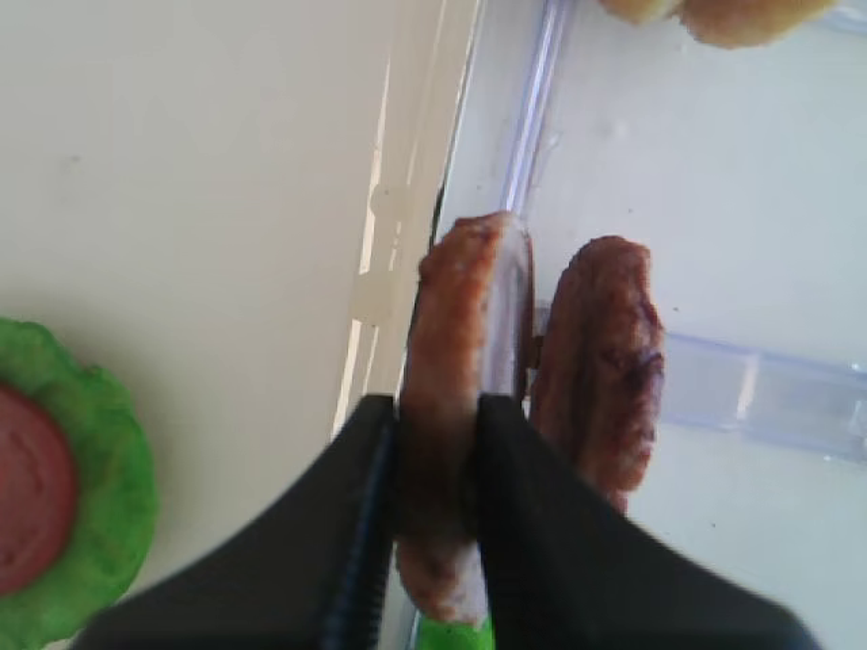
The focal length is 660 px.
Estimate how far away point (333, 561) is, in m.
0.068
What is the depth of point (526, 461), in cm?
9.3
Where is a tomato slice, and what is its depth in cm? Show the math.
Position in the image: (37, 466)
Opposite edges: (38, 406), (38, 576)
Size in pixels = 576 − 406 = 170 px
True size ≈ 6.0 cm
Depth = focal length × true size ÷ size in pixels = 660 × 6.0 ÷ 170 = 23.3 cm
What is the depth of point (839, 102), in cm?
23.0
